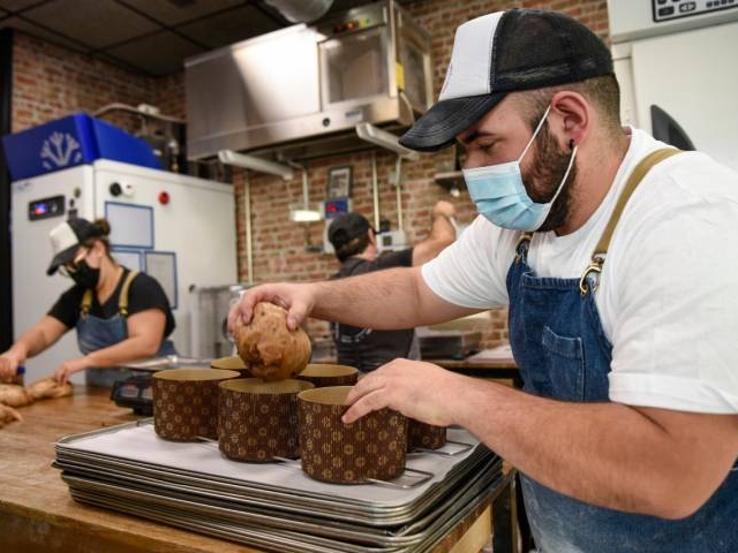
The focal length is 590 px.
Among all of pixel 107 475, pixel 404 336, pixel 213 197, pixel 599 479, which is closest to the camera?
pixel 599 479

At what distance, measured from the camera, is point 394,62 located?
13.1 ft

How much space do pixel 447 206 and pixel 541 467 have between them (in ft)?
9.81

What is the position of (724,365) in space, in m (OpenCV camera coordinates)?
(0.45, 0.11, 0.73)

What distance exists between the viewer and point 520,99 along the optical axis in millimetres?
1017

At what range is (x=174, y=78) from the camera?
5.97 m

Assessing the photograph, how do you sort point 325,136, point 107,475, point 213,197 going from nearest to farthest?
1. point 107,475
2. point 325,136
3. point 213,197

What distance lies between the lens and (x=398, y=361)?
0.98m

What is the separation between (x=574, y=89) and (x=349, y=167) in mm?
3992

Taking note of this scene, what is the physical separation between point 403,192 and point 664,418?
13.4 feet

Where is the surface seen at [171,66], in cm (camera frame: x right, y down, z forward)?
(-195, -208, 578)

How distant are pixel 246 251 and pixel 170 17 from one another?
2.08 metres

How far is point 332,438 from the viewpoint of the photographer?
870 mm

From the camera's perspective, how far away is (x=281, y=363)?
3.63 feet

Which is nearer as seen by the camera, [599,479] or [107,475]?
[599,479]

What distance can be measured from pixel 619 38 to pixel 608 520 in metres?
2.18

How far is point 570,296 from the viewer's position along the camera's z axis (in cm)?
103

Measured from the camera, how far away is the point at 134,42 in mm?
5211

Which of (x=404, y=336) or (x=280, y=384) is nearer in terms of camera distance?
(x=280, y=384)

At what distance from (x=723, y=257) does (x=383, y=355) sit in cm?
229

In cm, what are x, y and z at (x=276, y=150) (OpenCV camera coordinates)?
(-76, -103, 477)

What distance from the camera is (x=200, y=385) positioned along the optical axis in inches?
44.2

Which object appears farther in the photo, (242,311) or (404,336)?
(404,336)
